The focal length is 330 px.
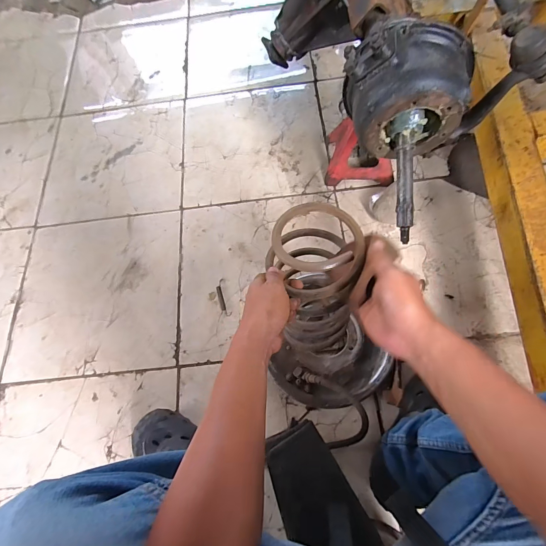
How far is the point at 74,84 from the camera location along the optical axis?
3.515ft

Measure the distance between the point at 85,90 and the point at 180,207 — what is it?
0.57 metres

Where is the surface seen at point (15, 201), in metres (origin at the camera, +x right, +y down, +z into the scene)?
(-0.730, -0.203, 0.931)

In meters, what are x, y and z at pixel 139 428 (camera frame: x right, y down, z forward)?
(-0.251, 0.294, 0.619)

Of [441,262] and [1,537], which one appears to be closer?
[1,537]

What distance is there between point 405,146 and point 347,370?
421mm

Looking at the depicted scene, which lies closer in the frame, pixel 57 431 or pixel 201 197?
pixel 57 431

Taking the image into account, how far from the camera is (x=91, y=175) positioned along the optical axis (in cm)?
93.3

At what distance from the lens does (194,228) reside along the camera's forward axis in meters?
0.85

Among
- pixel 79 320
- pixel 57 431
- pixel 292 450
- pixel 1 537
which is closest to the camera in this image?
pixel 1 537

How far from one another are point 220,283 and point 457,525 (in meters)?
0.59

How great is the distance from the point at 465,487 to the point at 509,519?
48 mm

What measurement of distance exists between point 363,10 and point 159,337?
29.32 inches

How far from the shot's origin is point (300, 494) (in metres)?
0.45

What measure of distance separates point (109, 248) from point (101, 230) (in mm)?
65

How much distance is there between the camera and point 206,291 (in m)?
0.78

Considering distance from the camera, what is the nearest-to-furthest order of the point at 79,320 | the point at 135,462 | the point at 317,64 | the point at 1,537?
the point at 1,537, the point at 135,462, the point at 79,320, the point at 317,64

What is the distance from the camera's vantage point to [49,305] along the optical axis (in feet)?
2.60

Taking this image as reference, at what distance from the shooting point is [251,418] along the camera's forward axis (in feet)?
1.05

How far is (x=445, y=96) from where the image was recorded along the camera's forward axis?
1.504 feet

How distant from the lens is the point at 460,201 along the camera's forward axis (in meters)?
0.81

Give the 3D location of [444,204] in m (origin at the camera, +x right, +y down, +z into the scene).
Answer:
(0.425, -0.171, 0.815)

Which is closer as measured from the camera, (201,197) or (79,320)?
(79,320)
